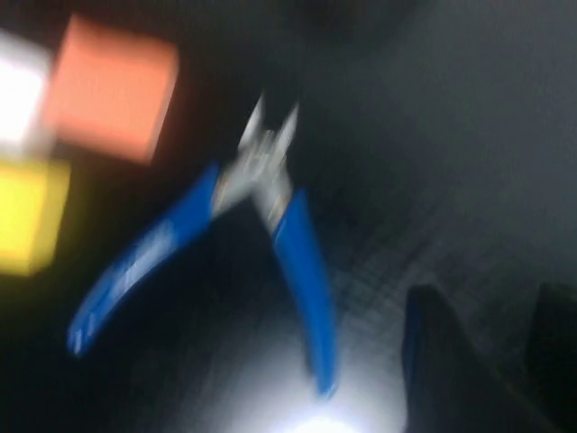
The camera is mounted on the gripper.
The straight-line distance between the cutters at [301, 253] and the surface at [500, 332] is 96mm.
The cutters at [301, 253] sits 221mm from the camera.
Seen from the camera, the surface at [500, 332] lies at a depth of 238mm.
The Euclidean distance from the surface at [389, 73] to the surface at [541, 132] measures 75mm.
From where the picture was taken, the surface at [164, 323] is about 214mm away.
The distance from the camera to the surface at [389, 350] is 230mm.
